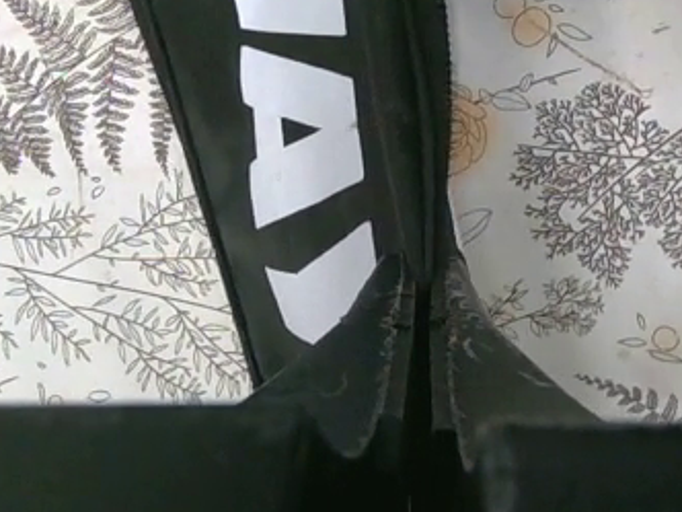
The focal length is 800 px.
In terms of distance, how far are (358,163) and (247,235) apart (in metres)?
0.043

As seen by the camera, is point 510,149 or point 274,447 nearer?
point 274,447

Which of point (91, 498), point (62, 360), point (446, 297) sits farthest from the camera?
point (62, 360)

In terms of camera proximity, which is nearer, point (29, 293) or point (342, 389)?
point (342, 389)

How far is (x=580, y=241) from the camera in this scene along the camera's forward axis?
9.22 inches

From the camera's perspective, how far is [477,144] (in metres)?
0.243

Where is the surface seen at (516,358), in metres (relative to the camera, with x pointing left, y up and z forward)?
(-0.021, -0.012, 0.098)

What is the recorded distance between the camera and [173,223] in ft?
0.897

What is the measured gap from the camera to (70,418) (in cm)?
3.8

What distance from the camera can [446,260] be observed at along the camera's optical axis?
141 millimetres

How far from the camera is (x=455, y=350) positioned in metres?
0.101

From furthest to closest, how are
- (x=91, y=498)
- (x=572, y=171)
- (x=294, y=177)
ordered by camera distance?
(x=294, y=177) > (x=572, y=171) > (x=91, y=498)

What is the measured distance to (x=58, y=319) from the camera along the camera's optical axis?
28.6 cm

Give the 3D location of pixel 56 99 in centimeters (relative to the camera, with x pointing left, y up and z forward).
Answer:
(9.8, 5.5, 28.6)

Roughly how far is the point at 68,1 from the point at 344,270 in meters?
0.139

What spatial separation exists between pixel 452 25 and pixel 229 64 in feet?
0.244

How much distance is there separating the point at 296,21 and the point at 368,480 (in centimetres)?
22.4

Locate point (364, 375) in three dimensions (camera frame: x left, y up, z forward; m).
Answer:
(-0.003, -0.013, 0.093)

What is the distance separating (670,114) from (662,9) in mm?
32

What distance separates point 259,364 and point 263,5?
4.55 inches

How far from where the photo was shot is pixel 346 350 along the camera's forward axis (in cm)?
10.2

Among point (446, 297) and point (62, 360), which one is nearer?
point (446, 297)

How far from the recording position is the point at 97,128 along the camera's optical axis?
0.282 meters
